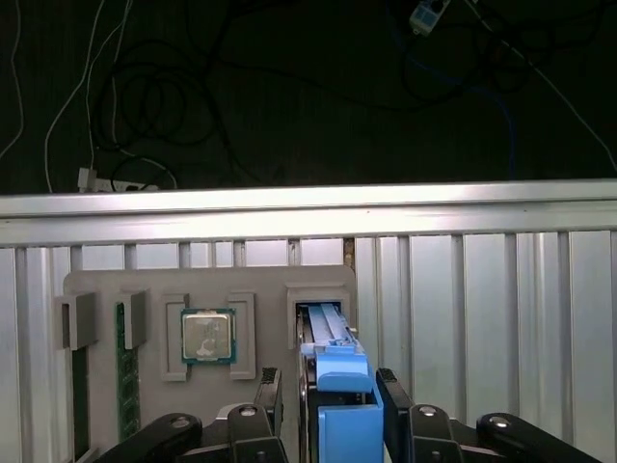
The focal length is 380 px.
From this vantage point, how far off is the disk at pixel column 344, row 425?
11.7 centimeters

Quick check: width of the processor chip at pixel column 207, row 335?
3.6 centimeters

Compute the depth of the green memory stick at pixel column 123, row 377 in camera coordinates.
24.8 centimeters

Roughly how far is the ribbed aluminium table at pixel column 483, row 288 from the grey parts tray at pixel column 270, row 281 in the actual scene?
15.7 centimeters

